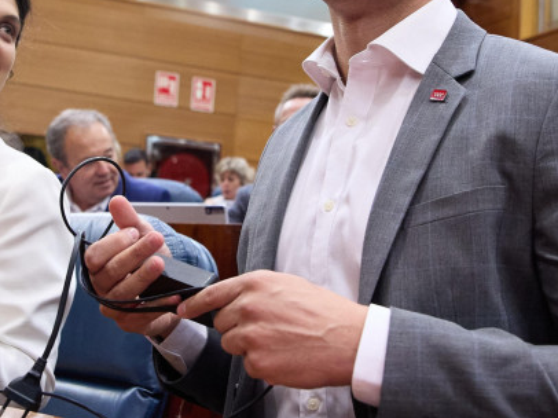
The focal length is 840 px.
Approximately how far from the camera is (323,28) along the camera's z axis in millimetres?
7607

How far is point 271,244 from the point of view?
126 centimetres

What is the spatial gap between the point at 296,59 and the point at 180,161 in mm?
1481

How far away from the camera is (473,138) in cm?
106

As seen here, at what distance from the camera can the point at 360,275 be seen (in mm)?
1061

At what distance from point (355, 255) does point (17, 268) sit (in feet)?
2.13

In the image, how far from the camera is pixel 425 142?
3.56ft

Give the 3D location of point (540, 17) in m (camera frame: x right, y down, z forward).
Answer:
(2.20, -1.63, 7.28)

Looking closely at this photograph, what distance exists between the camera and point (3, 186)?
61.7 inches

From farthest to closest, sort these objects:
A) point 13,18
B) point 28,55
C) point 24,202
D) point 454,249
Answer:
point 28,55 → point 13,18 → point 24,202 → point 454,249

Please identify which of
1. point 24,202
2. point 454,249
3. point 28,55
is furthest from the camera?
point 28,55

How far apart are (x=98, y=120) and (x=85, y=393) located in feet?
9.52

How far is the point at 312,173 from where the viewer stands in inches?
50.9

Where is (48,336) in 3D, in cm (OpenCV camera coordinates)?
(-40, 22, 145)

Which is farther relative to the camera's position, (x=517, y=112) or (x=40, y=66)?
(x=40, y=66)

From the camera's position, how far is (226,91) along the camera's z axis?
7.29 meters

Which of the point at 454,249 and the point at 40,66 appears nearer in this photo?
the point at 454,249

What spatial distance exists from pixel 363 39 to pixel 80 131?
3.12 m

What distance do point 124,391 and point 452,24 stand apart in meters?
0.93

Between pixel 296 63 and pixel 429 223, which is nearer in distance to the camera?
pixel 429 223

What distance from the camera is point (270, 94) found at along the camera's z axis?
7.46 meters

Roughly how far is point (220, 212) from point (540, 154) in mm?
1889

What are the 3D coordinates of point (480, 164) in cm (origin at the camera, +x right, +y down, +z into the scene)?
(24, -5, 104)
